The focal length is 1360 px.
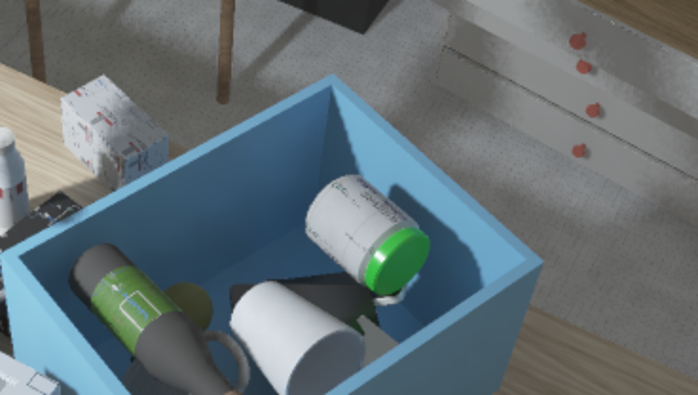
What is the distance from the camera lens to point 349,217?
1.32 metres

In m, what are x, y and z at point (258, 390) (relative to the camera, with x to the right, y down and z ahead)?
(-0.093, 0.199, 1.407)

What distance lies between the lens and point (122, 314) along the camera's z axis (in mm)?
1205

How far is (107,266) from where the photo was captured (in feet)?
4.07

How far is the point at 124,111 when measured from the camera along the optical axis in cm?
153.3

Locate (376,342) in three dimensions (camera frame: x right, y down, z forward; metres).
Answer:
(0.025, 0.137, 1.296)

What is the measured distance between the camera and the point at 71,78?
2.85 metres

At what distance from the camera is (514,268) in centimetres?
126.9

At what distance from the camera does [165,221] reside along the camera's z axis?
4.431 feet

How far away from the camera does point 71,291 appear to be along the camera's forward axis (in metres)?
1.31

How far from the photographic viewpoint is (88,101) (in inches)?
60.49
